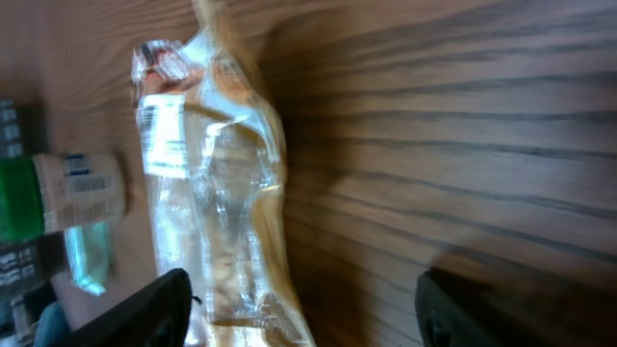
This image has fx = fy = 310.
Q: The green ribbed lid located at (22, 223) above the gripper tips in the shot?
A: yes
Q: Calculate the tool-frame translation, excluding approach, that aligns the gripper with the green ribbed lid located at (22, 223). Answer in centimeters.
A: 21 centimeters left; 6 centimeters down
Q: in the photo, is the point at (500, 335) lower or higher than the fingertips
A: lower
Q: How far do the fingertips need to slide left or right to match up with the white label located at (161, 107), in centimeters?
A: 7 centimeters left
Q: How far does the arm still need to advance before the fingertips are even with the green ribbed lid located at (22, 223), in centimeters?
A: 12 centimeters
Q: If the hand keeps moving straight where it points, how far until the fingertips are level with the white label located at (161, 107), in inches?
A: 3 inches
